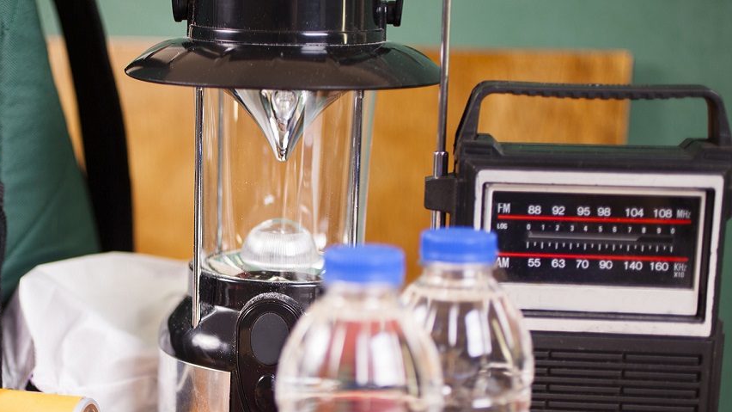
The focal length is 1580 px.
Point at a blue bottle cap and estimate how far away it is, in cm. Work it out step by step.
Position in the image: (365, 264)
Edge pixels: (323, 262), (403, 265)
Span in the image = sqrt((403 - 323)^2 + (265 - 262)^2) = 80 px
True span: about 2.9 cm
Distance from the camera = focal length * true span / span in the image = 1580 * 2.9 / 80 = 57.3 cm
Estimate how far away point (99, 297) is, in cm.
84.1
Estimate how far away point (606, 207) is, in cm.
66.5
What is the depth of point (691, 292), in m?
0.665
